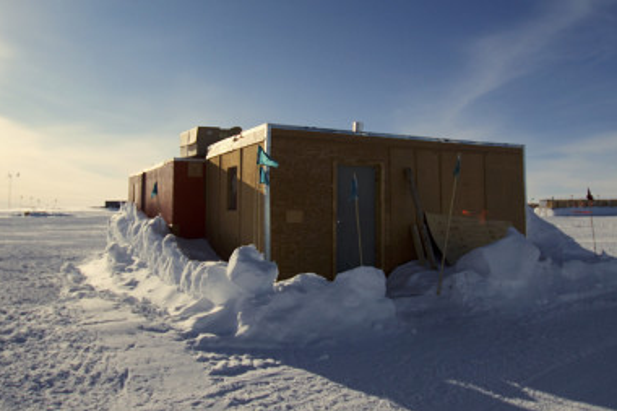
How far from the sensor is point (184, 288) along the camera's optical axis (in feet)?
31.1

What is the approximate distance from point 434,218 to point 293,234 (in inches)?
132

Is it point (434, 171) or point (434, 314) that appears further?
point (434, 171)

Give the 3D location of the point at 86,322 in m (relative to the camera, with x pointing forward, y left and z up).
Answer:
(8.38, 3.51, -1.84)

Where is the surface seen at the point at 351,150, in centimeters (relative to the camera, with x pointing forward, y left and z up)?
(1082, -92, 118)

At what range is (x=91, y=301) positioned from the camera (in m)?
10.2

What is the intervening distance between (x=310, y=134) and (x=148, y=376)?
5941mm

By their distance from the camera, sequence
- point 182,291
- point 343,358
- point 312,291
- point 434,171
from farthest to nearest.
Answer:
point 434,171 > point 182,291 > point 312,291 > point 343,358

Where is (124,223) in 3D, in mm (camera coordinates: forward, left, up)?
(17184, 6089, -564)

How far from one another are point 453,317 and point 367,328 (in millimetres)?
1764

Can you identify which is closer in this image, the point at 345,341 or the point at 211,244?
the point at 345,341

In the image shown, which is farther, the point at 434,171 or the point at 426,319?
the point at 434,171

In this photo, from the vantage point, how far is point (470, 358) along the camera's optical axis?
633 centimetres

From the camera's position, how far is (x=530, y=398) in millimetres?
5019

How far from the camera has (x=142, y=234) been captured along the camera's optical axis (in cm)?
1402

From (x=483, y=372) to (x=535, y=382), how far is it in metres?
0.55

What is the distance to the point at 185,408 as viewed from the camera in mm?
4935

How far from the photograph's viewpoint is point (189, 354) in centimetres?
663

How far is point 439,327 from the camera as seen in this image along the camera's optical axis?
25.9 feet

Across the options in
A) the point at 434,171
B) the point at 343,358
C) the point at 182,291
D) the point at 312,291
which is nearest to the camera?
the point at 343,358

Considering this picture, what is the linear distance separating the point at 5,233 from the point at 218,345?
28.5 meters

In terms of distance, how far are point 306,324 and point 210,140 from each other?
28.6ft

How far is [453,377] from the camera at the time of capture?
18.6 feet
